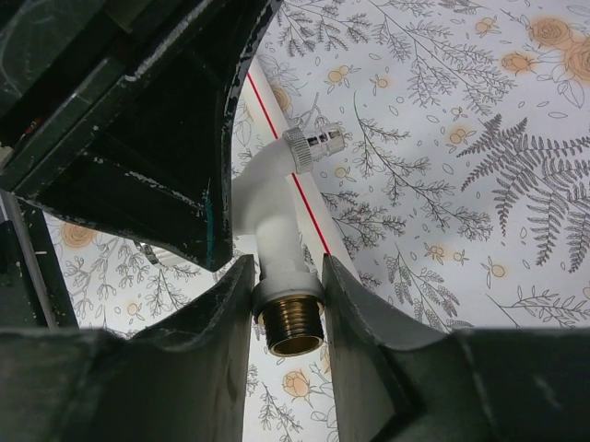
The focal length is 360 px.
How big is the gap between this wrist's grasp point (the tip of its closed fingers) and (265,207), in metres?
0.026

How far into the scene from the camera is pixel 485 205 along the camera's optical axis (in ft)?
0.865

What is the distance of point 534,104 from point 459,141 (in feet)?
0.211

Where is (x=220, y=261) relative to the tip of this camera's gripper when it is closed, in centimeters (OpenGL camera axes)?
(-2.9, 0.0, -0.6)

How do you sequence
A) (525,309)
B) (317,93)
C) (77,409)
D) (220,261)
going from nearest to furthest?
1. (77,409)
2. (220,261)
3. (525,309)
4. (317,93)

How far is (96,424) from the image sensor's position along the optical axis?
0.036 meters

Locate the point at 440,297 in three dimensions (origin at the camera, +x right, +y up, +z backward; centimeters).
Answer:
(10.3, -5.3, -25.1)

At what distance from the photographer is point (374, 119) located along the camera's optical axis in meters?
0.300

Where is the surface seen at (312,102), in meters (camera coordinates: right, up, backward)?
(0.017, 0.105, -0.316)

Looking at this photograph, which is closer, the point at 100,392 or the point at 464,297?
the point at 100,392

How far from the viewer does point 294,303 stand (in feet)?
0.402

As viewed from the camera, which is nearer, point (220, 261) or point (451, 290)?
point (220, 261)

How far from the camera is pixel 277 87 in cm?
32.8

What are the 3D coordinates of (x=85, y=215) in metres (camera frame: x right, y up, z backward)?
(-0.064, 0.002, -0.111)

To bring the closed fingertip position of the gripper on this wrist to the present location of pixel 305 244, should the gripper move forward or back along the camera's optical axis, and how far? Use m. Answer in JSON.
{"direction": "forward", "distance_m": 0.129}

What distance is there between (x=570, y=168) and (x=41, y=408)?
32.5 centimetres

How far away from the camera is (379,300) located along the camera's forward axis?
0.098 m

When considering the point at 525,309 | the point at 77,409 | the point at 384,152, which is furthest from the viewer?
the point at 384,152

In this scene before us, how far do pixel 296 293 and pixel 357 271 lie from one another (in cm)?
15.2

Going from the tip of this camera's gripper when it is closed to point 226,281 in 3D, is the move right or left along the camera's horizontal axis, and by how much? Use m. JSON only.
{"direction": "left", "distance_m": 0.019}

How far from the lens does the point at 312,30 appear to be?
33.9 cm

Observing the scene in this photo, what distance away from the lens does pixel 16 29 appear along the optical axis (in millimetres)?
78

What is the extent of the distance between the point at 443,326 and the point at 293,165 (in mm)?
158

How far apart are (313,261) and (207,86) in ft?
0.578

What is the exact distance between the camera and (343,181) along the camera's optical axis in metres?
0.290

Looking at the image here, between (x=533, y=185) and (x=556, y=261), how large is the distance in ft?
0.184

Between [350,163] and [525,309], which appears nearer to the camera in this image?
[525,309]
